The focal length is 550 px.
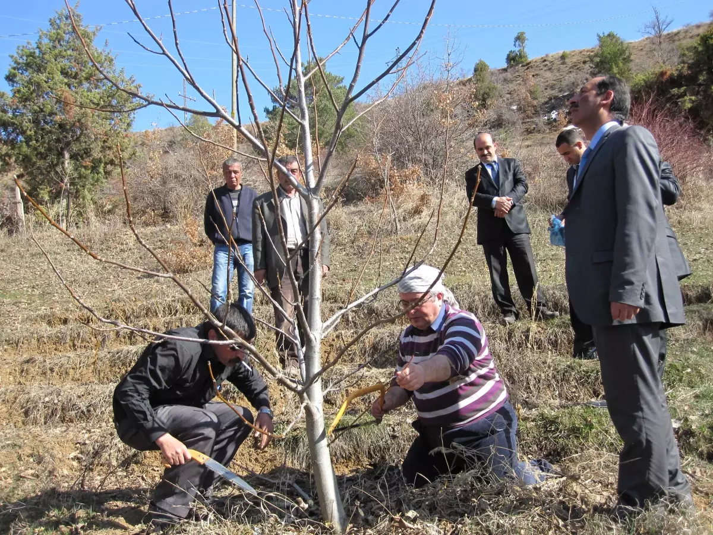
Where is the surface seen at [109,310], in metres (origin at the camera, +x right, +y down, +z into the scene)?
(-3.25, 0.56, 7.28)

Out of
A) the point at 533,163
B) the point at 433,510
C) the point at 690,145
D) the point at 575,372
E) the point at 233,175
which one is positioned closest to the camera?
the point at 433,510

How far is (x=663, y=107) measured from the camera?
16.6m

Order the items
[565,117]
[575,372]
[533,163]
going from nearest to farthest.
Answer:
[575,372], [533,163], [565,117]

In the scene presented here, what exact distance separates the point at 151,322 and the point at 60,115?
9931 mm

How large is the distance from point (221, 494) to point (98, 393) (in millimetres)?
2626

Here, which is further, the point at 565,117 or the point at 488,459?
the point at 565,117

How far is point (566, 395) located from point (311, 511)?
2.54 metres

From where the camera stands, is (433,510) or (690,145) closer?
(433,510)

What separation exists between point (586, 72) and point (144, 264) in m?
28.6

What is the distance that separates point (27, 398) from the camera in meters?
5.36

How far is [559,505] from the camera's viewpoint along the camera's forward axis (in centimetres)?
249

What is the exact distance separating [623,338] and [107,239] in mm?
12027

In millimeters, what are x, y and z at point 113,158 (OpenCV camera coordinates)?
(-6752, -3033, 15406)

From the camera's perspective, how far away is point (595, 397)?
4332 millimetres

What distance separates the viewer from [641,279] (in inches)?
83.6

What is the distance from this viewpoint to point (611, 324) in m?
2.21

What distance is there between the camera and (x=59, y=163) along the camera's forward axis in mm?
14617

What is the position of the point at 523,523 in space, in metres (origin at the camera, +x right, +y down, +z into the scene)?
(0.72, 1.10, 2.38)

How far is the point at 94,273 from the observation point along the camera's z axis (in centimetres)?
962

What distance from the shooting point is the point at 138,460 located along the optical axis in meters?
4.20

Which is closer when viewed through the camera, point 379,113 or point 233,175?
point 233,175

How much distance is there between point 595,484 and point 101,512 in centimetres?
282
